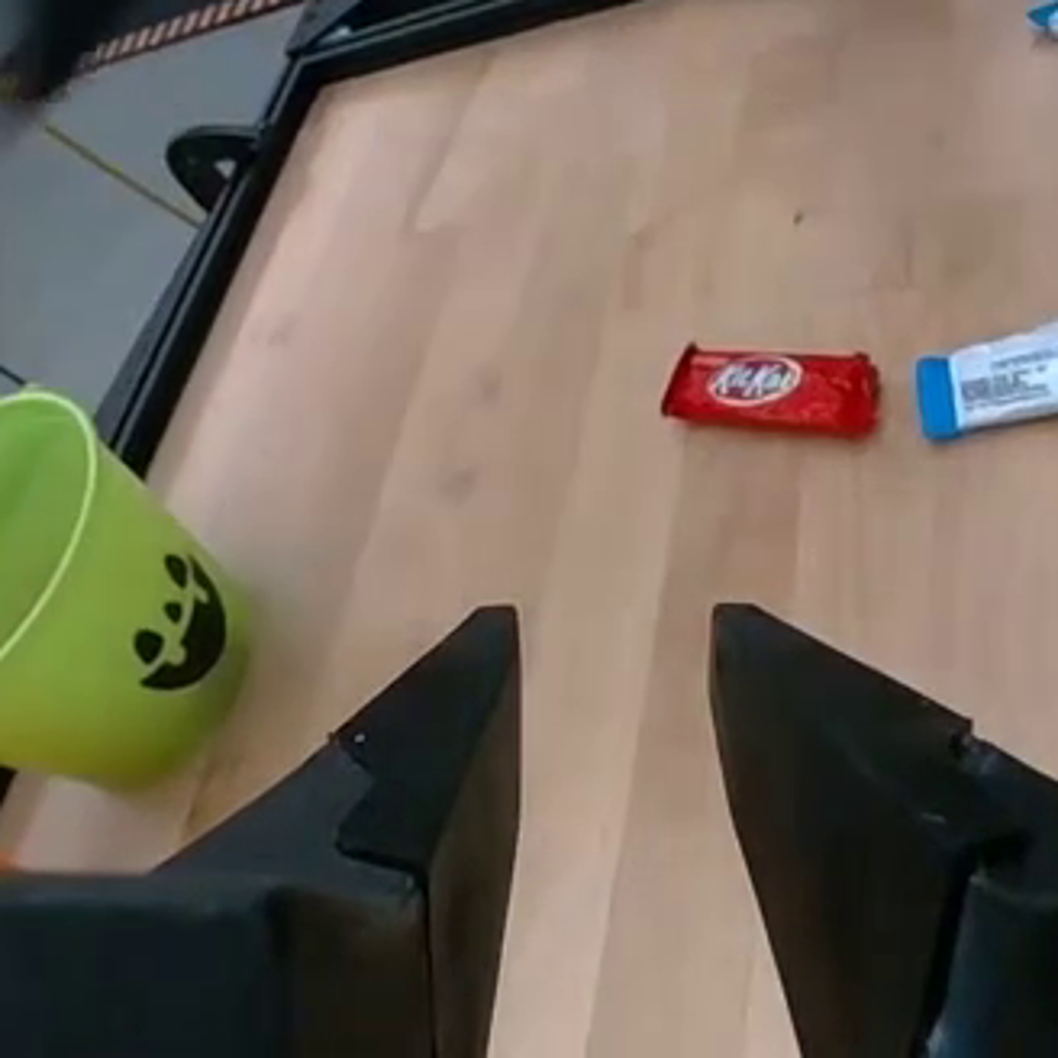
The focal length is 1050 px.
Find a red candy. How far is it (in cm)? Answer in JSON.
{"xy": [756, 391], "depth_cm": 39.9}
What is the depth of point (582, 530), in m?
0.42
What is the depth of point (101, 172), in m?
2.75
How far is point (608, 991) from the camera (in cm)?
31.9
